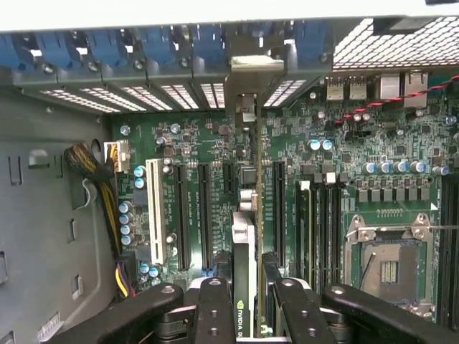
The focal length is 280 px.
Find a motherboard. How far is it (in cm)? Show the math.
Position in the image: (353, 198)
Opposite edges: (118, 194), (451, 206)
Size in the image = √((451 - 118)² + (206 - 194)²) = 333 px
True size ≈ 28.2 cm
Distance = focal length × true size / size in the image = 280 × 28.2 / 333 = 23.7 cm
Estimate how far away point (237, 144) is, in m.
0.24
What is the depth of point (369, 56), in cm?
16.8
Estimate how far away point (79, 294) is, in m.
0.19
